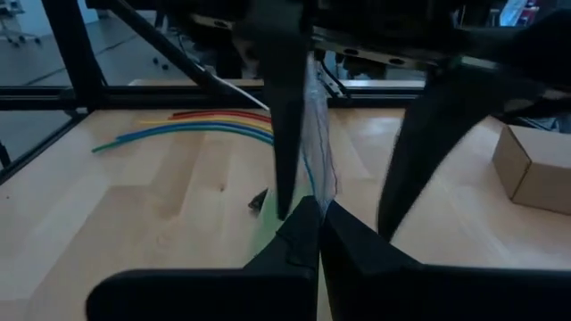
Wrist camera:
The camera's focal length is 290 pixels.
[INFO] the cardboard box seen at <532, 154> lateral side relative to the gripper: Right.
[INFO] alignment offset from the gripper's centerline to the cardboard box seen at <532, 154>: 24.6cm to the right, then 4.4cm down.
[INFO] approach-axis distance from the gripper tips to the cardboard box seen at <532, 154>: 19.2cm.
